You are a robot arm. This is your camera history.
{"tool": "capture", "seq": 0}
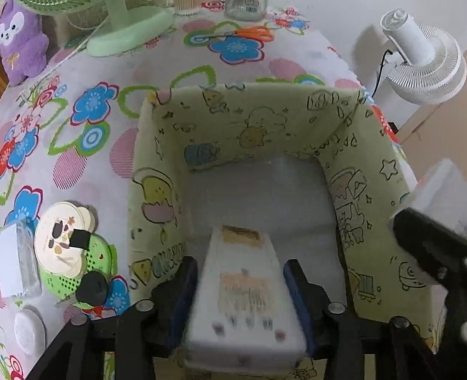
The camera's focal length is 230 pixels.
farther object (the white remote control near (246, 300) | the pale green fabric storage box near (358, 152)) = the pale green fabric storage box
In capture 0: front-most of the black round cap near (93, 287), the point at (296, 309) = the point at (296, 309)
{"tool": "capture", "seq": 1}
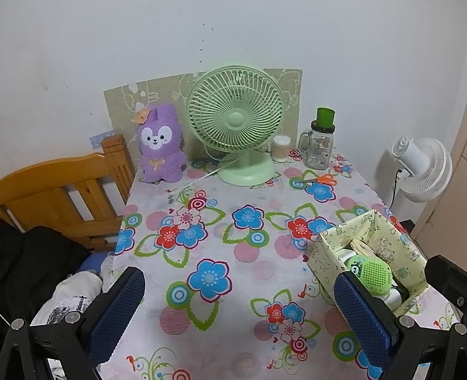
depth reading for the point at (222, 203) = 58.7cm
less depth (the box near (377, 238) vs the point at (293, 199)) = the box near (377, 238)
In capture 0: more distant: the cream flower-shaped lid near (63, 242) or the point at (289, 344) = the cream flower-shaped lid near (63, 242)
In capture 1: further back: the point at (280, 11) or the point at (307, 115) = the point at (307, 115)
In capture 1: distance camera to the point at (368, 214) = 39.5cm
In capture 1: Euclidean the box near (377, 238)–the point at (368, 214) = 5.7cm
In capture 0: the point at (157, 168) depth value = 12.7cm
